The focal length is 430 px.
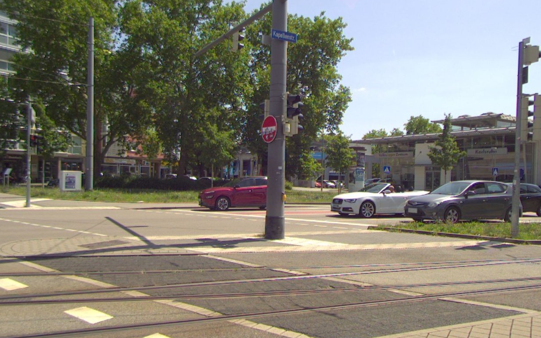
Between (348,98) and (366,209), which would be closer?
(366,209)

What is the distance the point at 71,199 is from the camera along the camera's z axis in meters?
21.0

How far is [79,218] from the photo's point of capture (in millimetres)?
12818

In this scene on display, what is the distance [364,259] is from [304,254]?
107 centimetres

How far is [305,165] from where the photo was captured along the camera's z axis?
43.8 meters

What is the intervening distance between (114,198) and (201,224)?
12044mm

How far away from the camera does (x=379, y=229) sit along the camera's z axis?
11.4m

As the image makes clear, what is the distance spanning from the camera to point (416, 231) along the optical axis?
1110cm

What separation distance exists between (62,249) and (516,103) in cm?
1074

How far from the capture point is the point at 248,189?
2007 cm

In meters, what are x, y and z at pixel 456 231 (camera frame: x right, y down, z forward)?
(4.66, 1.51, 10.84)

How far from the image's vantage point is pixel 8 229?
31.5 ft

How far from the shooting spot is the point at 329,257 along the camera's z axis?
777cm

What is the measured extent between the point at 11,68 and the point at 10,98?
277 centimetres

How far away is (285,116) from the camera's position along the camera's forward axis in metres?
10.0

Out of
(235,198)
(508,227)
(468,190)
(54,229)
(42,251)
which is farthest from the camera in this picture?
(235,198)

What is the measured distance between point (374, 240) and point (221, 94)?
3361 centimetres

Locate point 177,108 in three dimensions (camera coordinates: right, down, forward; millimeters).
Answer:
(-9199, -5734, 42385)

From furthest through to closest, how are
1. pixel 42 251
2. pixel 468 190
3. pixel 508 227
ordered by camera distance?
pixel 468 190, pixel 508 227, pixel 42 251

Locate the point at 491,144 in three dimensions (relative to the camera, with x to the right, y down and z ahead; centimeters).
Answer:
(2593, -275, 5116)

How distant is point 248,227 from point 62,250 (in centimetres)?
505

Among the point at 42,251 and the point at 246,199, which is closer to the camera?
the point at 42,251

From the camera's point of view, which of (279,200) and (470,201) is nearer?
(279,200)
